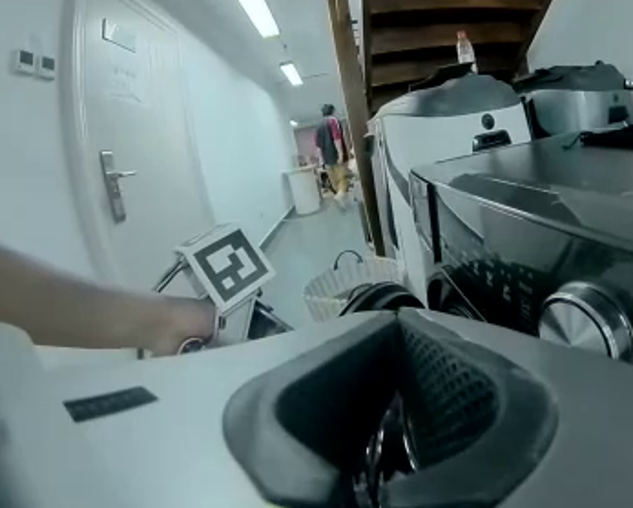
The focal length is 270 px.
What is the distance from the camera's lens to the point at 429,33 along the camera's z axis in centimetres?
119.6

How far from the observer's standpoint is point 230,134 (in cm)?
280.4

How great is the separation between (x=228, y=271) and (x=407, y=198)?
0.77 metres

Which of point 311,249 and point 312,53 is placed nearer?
point 311,249

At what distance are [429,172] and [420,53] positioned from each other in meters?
1.51

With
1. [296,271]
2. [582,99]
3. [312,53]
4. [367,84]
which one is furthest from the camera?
[312,53]

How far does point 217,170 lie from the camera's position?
8.156ft

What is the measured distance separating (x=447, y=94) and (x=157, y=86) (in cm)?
187.9

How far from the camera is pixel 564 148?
315 mm

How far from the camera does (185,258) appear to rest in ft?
0.84

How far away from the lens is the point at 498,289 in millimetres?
223

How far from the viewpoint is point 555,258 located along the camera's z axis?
136 millimetres

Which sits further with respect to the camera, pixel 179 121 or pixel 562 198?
pixel 179 121

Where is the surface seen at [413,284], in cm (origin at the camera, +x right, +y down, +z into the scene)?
(36.4, 12.8, 104.7)

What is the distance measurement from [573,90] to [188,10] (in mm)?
2957

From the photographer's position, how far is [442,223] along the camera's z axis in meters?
0.36

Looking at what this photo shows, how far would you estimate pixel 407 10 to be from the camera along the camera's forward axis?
3.334 feet

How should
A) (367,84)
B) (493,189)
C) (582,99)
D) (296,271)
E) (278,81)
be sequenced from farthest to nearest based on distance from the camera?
(278,81) > (296,271) > (367,84) > (582,99) > (493,189)

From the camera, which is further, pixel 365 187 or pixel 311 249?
pixel 311 249

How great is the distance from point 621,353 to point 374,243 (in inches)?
75.31

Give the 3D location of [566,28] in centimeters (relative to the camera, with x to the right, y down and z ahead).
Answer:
(138.4, -123.8, 78.5)

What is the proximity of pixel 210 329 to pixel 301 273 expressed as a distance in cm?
227.6

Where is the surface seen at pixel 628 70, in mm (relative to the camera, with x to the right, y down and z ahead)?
(1474, -799, 567)
